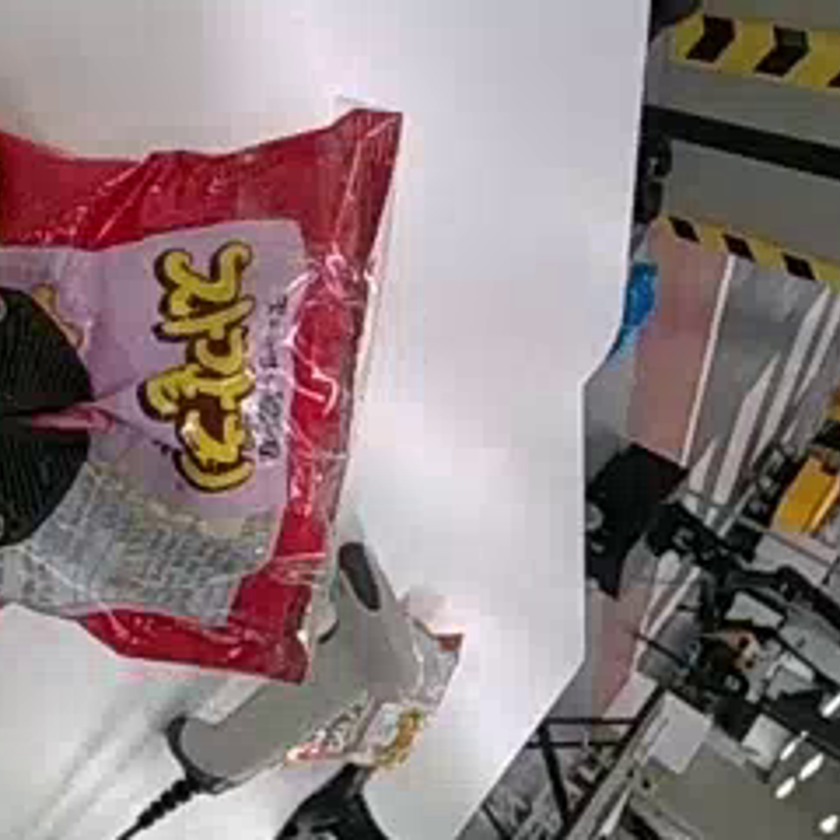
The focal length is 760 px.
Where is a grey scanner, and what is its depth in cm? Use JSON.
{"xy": [365, 663], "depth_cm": 44.4}
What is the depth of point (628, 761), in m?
2.867
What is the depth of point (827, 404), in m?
9.386
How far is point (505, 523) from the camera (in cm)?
81.0
